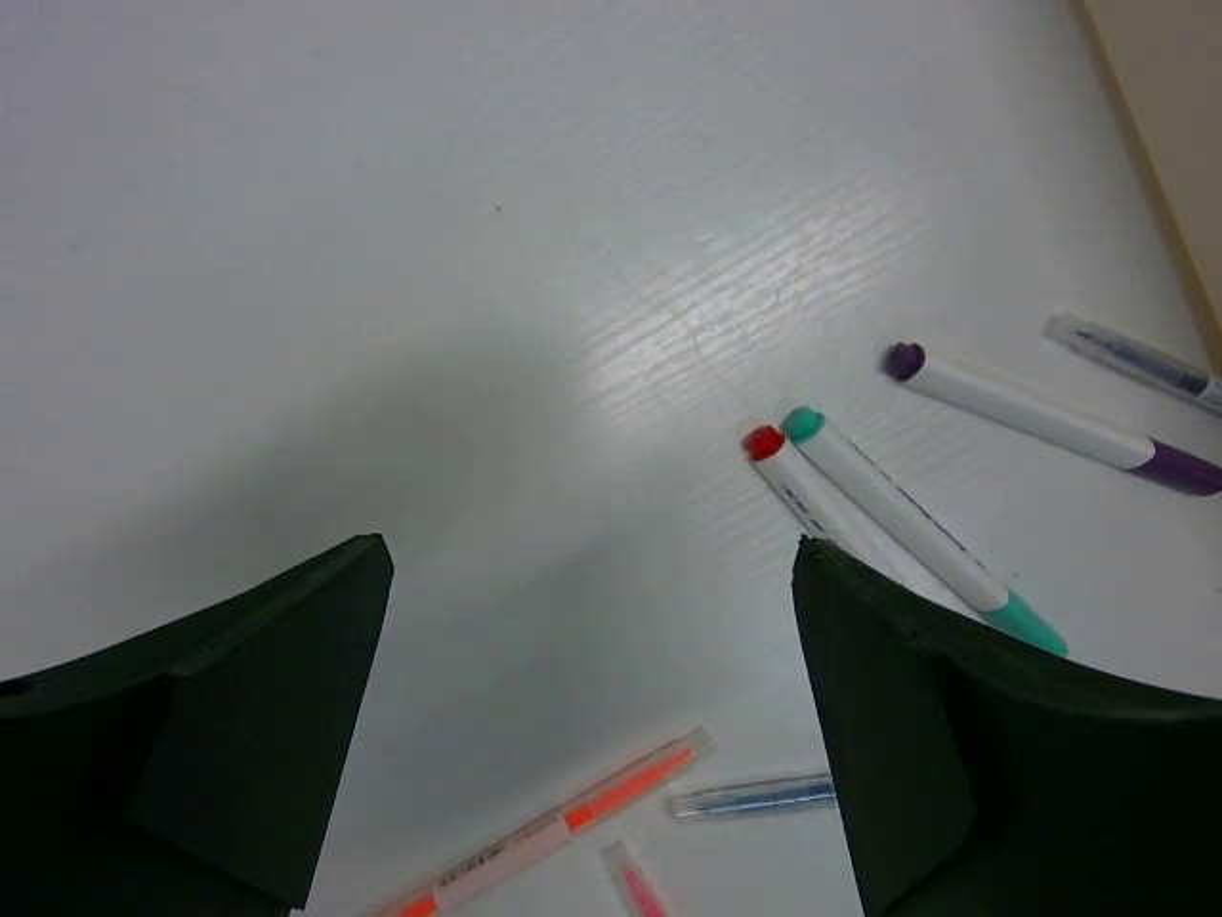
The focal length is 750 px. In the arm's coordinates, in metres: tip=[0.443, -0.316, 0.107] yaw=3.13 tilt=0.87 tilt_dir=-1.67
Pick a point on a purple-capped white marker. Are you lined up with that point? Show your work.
Purple-capped white marker: at (940, 377)
Spot straight below the gripper: (569, 517)
Gap right in the image ≈ 0.118 m
Gap up in the image ≈ 0.043 m
Image right, in the arm's axes = (cos(yaw), sin(yaw)) = (cos(3.13), sin(3.13)) = (-1.000, 0.012)
Image up, in the arm's axes = (-sin(yaw), cos(yaw)) = (-0.012, -1.000)
Move = gap right × image right + gap up × image up = 0.118 × (-1.000, 0.012) + 0.043 × (-0.012, -1.000) = (-0.119, -0.042) m
Goal = tip + move = (0.443, -0.316) + (-0.119, -0.042) = (0.324, -0.358) m
Length of the move = √((-0.119)² + (-0.042)²) = 0.126 m
Lined up (within 0.02 m)? 0.126 ≥ 0.02, so no
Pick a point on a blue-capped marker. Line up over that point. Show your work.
Blue-capped marker: at (829, 449)
Spot straight below the gripper: (569, 517)
Gap right in the image ≈ 0.083 m
Gap up in the image ≈ 0.020 m
Image right, in the arm's axes = (cos(yaw), sin(yaw)) = (cos(3.13), sin(3.13)) = (-1.000, 0.012)
Image up, in the arm's axes = (-sin(yaw), cos(yaw)) = (-0.012, -1.000)
Move = gap right × image right + gap up × image up = 0.083 × (-1.000, 0.012) + 0.020 × (-0.012, -1.000) = (-0.083, -0.019) m
Goal = tip + move = (0.443, -0.316) + (-0.083, -0.019) = (0.360, -0.335) m
Length of the move = √((-0.083)² + (-0.019)²) = 0.085 m
Lined up before the move (within 0.02 m)? 0.085 ≥ 0.02, so no
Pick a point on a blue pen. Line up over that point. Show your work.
Blue pen: at (791, 793)
Spot straight below the gripper: (569, 517)
Gap right in the image ≈ 0.073 m
Gap up in the image ≈ -0.094 m
Image right, in the arm's axes = (cos(yaw), sin(yaw)) = (cos(3.13), sin(3.13)) = (-1.000, 0.012)
Image up, in the arm's axes = (-sin(yaw), cos(yaw)) = (-0.012, -1.000)
Move = gap right × image right + gap up × image up = 0.073 × (-1.000, 0.012) + (-0.094) × (-0.012, -1.000) = (-0.072, 0.095) m
Goal = tip + move = (0.443, -0.316) + (-0.072, 0.095) = (0.371, -0.221) m
Length of the move = √((-0.072)² + 0.095²) = 0.119 m
Lined up before the move (within 0.02 m)? 0.119 ≥ 0.02, so no
